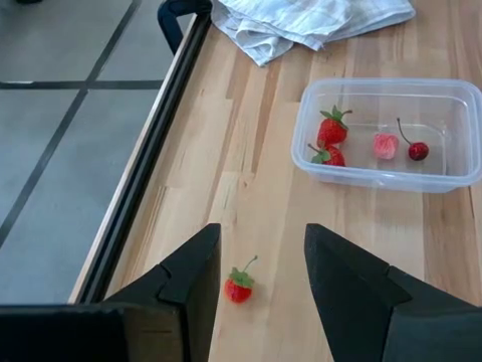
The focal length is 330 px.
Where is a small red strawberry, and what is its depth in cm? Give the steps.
Pixel: (238, 287)
Endpoints: (229, 277), (253, 280)
Size in pixels = sqrt((253 - 229)^2 + (280 - 277)^2) = 24 px
Actual size: about 2.4 cm
Distance = focal length * actual size / size in pixels = 330 * 2.4 / 24 = 33.0 cm
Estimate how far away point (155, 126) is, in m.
0.453
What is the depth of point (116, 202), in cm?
39.7
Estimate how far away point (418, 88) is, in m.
0.346
